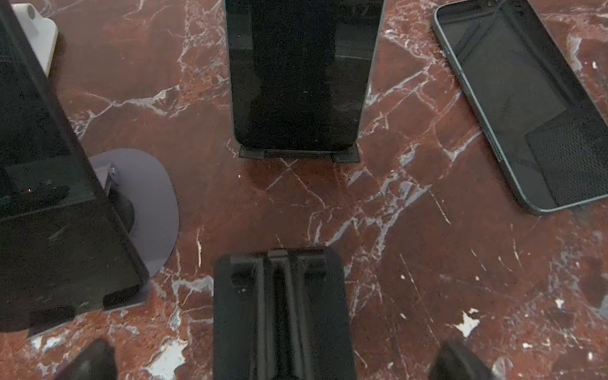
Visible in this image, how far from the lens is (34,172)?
4.98 inches

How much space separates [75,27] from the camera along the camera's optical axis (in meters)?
0.265

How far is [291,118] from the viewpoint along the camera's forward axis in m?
0.207

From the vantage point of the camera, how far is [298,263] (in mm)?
196

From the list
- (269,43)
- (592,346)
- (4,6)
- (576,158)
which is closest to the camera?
(4,6)

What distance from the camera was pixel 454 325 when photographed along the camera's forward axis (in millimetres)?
220

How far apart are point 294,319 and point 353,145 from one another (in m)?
0.098

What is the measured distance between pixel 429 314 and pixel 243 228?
0.109 m

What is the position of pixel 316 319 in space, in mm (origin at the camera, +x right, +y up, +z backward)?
(5, -61, -210)

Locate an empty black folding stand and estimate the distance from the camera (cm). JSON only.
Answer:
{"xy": [278, 308], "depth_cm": 17.5}

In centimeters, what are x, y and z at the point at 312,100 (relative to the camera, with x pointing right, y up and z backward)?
(0.4, 4.4, -19.9)

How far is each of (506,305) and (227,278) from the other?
0.491ft

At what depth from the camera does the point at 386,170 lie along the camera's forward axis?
0.246m

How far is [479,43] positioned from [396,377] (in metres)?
0.206

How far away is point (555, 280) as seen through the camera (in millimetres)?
231

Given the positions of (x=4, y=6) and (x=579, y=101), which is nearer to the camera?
(x=4, y=6)

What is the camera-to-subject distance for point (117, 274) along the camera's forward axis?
170mm

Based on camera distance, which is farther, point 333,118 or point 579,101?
point 579,101
